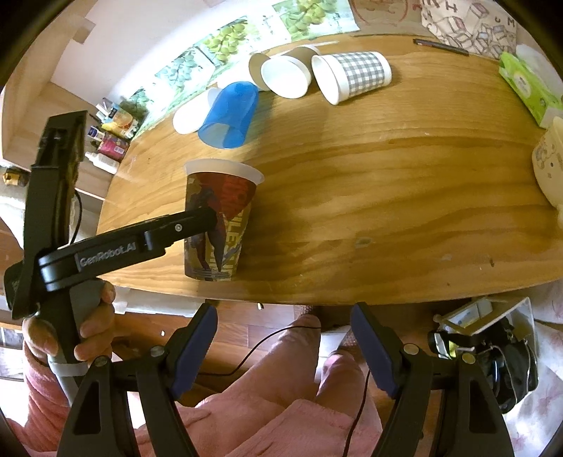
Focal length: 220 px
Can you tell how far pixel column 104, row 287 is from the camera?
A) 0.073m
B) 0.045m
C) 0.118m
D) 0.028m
C
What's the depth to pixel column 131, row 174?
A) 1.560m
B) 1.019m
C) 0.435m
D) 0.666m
C
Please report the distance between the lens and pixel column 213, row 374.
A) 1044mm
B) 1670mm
A
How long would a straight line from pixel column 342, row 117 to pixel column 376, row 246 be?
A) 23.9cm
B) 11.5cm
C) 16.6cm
C
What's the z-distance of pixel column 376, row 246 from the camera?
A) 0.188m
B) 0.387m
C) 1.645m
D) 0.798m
A
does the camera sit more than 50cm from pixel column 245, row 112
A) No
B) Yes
A
